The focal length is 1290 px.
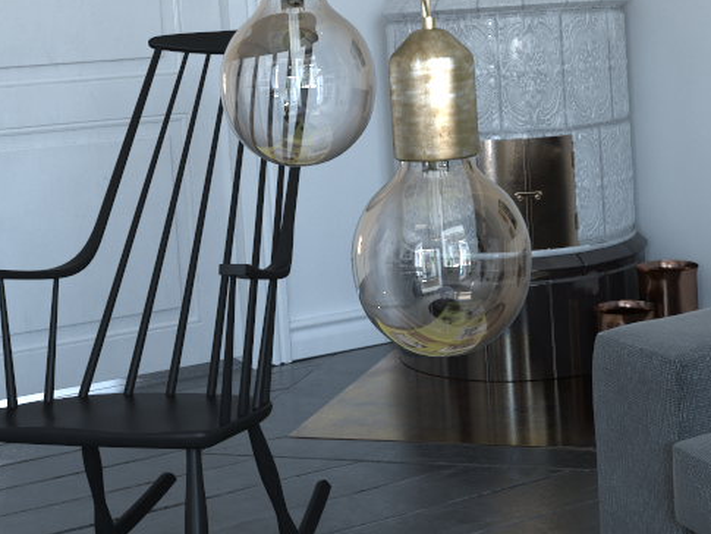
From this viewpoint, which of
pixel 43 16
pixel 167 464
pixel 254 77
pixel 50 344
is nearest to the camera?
pixel 254 77

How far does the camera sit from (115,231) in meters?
3.79

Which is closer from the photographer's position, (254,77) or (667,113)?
(254,77)

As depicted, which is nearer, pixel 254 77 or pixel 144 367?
pixel 254 77

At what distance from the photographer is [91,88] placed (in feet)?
12.1

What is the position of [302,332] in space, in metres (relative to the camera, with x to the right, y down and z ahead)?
(-0.16, 0.19, 4.01)

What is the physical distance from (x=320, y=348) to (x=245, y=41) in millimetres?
3456

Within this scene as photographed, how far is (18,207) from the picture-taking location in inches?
144

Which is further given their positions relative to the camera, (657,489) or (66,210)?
(66,210)

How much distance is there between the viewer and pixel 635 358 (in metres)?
2.00

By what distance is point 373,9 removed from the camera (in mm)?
3963

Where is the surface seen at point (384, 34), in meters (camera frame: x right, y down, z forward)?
(0.09, -0.72, 3.99)

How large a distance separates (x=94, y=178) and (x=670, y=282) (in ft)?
5.39

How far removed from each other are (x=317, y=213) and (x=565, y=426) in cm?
116

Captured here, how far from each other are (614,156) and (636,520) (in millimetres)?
1723

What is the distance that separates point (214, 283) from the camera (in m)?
3.93

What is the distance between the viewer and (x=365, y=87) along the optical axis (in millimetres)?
595

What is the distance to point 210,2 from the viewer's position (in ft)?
12.5

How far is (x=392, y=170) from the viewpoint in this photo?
407cm

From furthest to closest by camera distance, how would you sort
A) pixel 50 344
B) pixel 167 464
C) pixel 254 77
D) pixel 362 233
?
pixel 167 464
pixel 50 344
pixel 254 77
pixel 362 233

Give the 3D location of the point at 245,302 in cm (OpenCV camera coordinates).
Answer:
(-33, 10, 393)

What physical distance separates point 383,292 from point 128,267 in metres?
3.37

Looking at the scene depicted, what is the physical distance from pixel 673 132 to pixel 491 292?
10.7 ft
